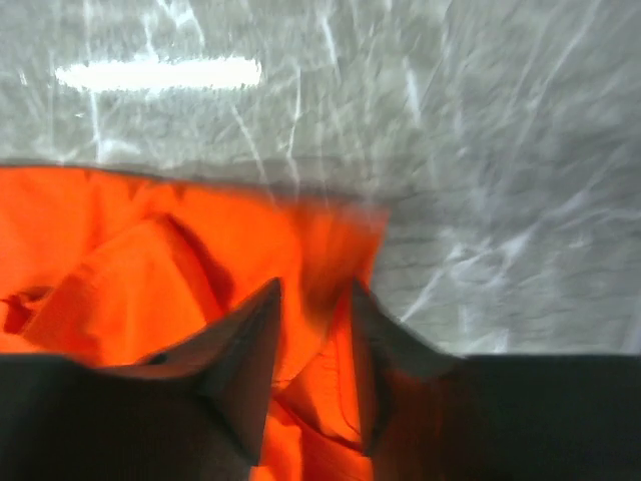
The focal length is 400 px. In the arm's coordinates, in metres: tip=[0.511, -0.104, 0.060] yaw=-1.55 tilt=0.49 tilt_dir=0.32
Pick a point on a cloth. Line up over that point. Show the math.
Cloth: pixel (121, 265)
Where the gripper would land: (329, 249)
Gap right in the image: about -0.101 m
Gap up in the image: about -0.011 m
Image right, in the arm's axes = (cos(yaw), sin(yaw)) = (cos(-1.55), sin(-1.55)) = (0.021, -1.000)
Image up, in the arm's axes = (-sin(yaw), cos(yaw)) = (1.000, 0.021)
Move = gap right * image right + gap up * image up = -0.101 * (0.021, -1.000) + (-0.011) * (1.000, 0.021) = (-0.013, 0.101) m
New position = tip + move = (0.511, -0.104) + (-0.013, 0.101) = (0.498, -0.003) m
Length of the move = sqrt((-0.013)^2 + 0.101^2) = 0.102 m
Lined up before the move (within 0.02 m)? 0.102 >= 0.02, so no
